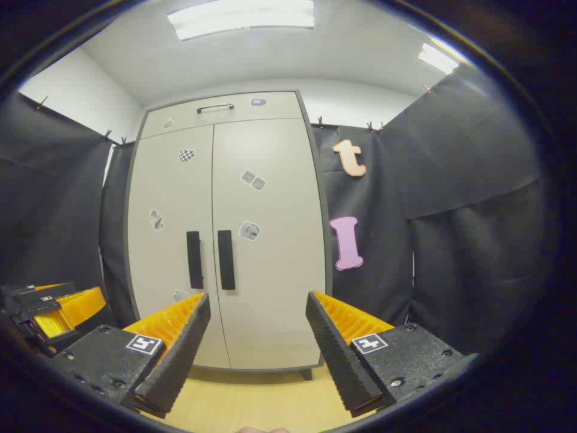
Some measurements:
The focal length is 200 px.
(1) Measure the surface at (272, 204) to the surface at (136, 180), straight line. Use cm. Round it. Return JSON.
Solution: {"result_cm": 38}
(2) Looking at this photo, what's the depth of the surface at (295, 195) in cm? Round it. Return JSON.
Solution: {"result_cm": 45}
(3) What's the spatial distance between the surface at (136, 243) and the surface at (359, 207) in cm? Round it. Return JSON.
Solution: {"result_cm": 102}
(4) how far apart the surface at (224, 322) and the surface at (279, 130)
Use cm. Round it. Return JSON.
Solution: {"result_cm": 58}
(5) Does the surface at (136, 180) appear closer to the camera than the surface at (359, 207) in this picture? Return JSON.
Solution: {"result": true}
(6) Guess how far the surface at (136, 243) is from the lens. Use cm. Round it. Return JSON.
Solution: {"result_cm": 37}
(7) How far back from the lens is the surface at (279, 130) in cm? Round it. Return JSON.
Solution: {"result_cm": 47}
